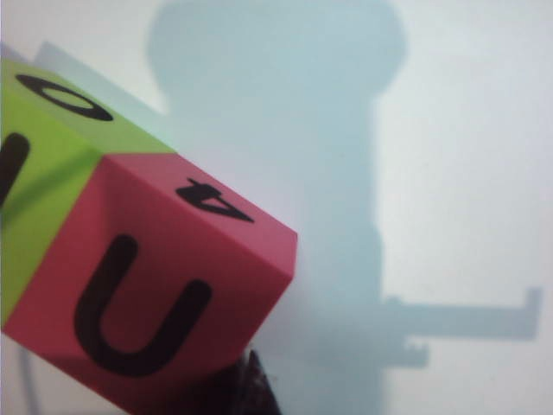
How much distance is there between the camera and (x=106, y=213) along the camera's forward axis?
0.09m

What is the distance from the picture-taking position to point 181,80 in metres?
0.14

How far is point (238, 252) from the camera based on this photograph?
89 mm

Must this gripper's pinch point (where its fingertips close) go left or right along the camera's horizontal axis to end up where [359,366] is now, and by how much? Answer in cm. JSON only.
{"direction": "right", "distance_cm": 3.7}

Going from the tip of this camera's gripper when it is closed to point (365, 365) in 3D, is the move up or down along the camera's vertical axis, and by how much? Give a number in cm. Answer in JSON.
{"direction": "down", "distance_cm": 2.1}

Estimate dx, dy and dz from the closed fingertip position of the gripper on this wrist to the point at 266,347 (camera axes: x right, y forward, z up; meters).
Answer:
(0.003, 0.049, -0.015)

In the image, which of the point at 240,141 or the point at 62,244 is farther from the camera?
the point at 240,141

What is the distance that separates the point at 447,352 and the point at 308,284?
0.06 m

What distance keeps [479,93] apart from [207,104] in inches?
3.56

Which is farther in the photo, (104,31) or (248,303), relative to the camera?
(104,31)

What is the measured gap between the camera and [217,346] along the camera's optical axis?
0.297 ft

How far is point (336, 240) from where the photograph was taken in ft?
0.45

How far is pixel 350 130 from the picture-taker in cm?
13.3

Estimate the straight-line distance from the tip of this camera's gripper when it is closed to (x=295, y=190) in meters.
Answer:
0.06

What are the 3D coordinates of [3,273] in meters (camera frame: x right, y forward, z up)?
(-0.063, 0.089, -0.015)

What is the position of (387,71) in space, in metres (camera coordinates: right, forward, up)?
(0.035, 0.130, 0.045)

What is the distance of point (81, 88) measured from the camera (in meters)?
0.14

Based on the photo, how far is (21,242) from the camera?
0.289 feet

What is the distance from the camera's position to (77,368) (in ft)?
0.30

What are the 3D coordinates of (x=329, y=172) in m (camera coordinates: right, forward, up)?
(0.017, 0.135, 0.012)

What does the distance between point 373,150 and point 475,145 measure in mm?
33

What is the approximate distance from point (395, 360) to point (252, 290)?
0.08m

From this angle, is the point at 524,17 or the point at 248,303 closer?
the point at 248,303

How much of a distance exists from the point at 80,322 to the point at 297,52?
4.01 inches

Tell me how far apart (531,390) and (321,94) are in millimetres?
129
